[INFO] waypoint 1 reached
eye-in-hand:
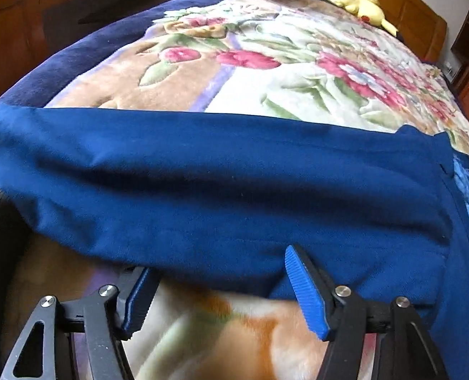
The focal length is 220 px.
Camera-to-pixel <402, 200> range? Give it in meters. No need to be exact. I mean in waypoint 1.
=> 0.12 m
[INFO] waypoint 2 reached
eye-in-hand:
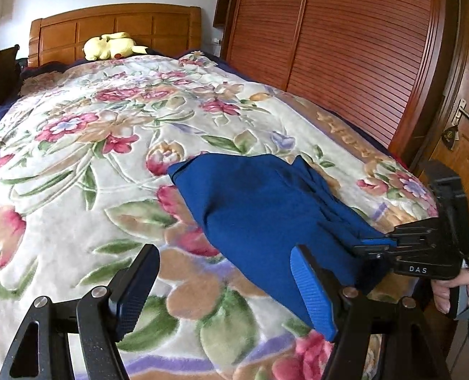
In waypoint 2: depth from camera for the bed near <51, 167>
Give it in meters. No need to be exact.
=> 0.35 m
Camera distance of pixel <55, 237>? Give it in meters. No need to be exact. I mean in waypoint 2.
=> 0.24 m
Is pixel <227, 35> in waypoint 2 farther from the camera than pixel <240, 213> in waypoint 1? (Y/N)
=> Y
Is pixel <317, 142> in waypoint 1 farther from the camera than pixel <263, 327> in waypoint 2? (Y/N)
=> N
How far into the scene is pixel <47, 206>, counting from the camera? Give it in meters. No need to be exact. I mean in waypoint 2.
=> 0.27 m
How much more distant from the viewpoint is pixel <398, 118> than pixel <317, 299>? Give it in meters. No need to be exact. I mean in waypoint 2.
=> 0.57 m
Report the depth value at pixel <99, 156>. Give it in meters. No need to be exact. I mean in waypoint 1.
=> 0.11 m
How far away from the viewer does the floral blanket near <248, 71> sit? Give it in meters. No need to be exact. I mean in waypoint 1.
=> 0.21 m
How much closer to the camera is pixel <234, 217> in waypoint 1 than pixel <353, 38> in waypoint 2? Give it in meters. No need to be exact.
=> 0.56 m
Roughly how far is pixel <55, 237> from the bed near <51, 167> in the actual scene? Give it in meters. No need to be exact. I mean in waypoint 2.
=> 0.21 m
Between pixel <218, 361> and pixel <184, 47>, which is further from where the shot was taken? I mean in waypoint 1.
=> pixel <184, 47>
